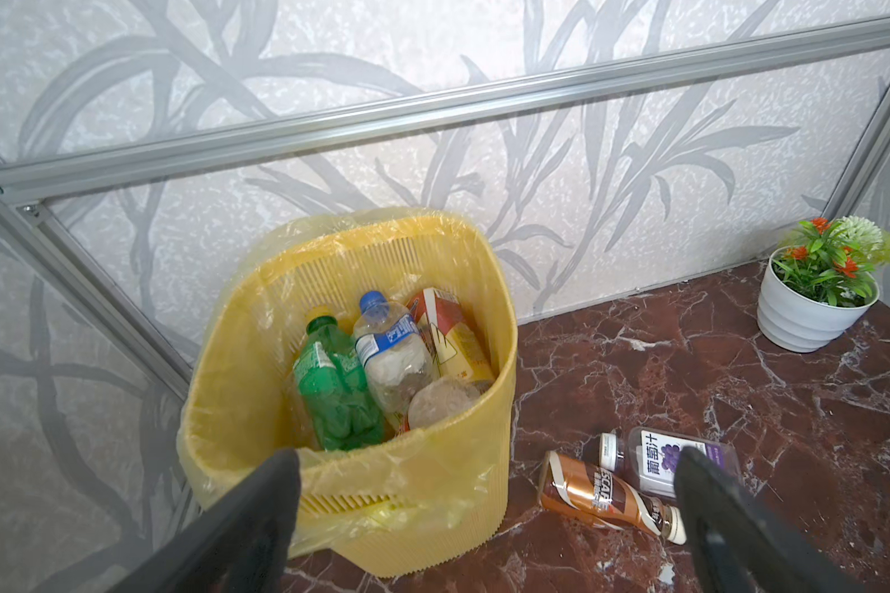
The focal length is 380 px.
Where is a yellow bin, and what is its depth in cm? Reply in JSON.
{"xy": [445, 502], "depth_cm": 24.8}
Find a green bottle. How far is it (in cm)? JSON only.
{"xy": [329, 387], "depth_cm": 33.9}
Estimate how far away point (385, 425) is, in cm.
33.7
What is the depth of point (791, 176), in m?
0.678
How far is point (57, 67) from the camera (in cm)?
36.2
